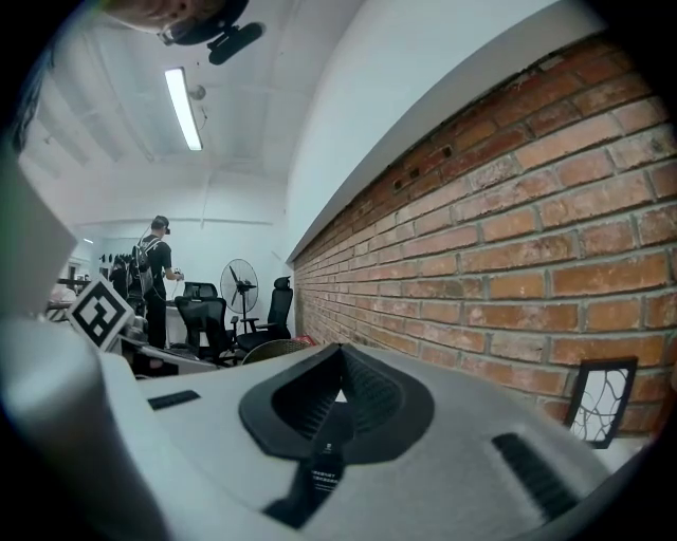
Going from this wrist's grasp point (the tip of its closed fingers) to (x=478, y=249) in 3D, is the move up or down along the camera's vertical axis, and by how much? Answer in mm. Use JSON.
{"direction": "up", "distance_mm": 88}

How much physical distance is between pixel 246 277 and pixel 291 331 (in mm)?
1110

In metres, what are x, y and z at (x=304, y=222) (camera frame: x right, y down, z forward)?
(-0.278, -0.343, 1.188)

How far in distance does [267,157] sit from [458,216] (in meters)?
3.006

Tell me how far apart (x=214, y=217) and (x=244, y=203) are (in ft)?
1.937

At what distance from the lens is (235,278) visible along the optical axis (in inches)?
81.22

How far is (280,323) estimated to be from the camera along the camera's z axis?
1.738m

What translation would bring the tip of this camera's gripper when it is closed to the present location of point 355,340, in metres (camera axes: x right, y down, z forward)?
(0.084, 0.308, 0.620)

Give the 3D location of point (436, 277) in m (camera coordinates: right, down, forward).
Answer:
(0.248, 0.028, 0.372)

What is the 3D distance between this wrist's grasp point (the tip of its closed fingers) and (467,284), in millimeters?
345

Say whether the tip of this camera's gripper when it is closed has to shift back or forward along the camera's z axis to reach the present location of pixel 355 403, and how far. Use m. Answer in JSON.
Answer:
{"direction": "back", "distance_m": 0.024}

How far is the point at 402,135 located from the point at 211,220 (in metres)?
3.060

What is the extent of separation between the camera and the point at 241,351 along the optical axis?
5.690 feet

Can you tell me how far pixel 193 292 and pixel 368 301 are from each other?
5.011 ft

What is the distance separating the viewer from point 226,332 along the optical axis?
5.129 ft

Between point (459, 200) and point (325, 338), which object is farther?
point (325, 338)

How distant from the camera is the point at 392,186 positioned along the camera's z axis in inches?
20.41

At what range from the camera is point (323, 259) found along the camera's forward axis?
1216 mm

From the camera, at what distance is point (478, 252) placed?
27.3 cm

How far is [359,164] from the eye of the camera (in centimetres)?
46.6

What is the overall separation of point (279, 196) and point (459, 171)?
3.073 meters

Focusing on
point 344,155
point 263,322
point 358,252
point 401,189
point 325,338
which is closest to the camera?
point 401,189

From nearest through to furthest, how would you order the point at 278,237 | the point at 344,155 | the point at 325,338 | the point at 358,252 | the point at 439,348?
1. the point at 439,348
2. the point at 344,155
3. the point at 358,252
4. the point at 325,338
5. the point at 278,237

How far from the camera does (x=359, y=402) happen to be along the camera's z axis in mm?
80

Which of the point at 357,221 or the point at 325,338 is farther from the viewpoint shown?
the point at 325,338

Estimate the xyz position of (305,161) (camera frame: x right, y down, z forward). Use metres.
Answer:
(-0.324, -0.985, 1.304)

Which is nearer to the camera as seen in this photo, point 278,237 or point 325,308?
point 325,308
